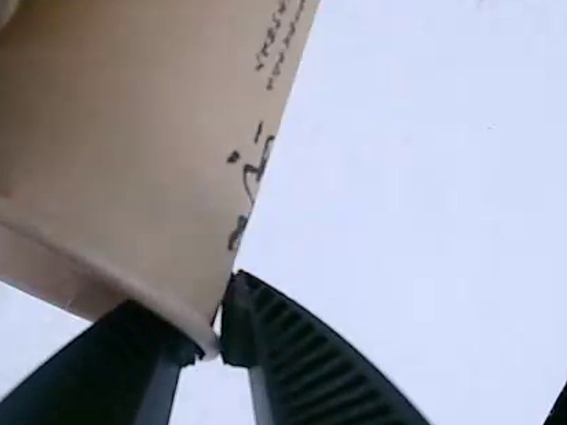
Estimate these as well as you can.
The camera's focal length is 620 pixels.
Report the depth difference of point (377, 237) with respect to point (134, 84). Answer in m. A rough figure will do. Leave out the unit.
0.15

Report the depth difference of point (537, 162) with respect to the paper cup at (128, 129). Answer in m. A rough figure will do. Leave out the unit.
0.21

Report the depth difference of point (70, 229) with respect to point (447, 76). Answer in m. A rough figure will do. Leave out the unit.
-0.16

